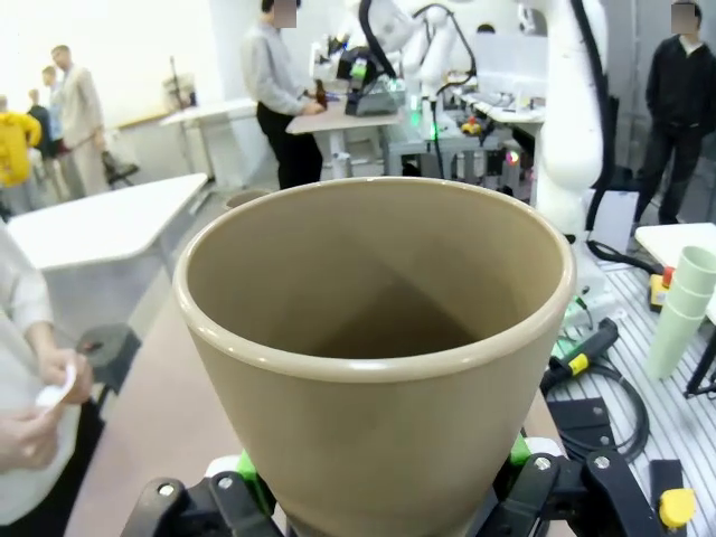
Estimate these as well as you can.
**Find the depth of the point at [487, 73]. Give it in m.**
2.036

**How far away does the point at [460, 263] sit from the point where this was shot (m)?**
0.110

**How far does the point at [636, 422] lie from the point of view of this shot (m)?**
0.542

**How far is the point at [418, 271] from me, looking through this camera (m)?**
0.118

